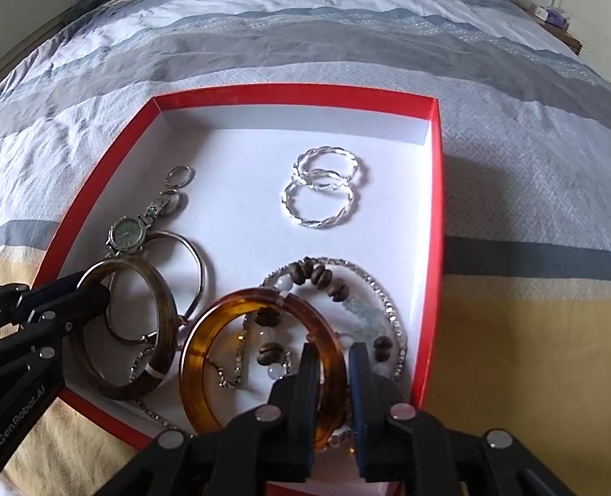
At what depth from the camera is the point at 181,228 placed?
176 millimetres

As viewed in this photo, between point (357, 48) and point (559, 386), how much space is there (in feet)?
1.11

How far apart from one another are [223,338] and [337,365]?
0.193 feet

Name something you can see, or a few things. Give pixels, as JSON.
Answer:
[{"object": "beaded bracelet", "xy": [323, 277]}, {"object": "amber bangle", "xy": [195, 334]}]

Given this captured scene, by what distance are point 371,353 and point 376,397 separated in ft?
0.16

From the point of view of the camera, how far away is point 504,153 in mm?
187

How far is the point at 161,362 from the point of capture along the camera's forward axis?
12.7 centimetres

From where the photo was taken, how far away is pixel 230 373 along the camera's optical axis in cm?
13.1

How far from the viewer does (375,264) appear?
0.15 m

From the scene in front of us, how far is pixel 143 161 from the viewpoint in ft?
0.68

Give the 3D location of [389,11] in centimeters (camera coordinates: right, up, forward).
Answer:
(11.9, 37.5, 38.0)

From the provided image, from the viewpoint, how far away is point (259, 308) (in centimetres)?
13.5

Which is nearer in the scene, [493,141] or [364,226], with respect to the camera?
[364,226]

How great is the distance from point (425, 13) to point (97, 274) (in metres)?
0.55

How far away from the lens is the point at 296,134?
205mm

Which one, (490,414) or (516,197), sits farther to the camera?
(516,197)

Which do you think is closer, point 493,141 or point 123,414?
point 123,414

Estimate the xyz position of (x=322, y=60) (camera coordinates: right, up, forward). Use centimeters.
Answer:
(1.2, 17.9, 26.3)
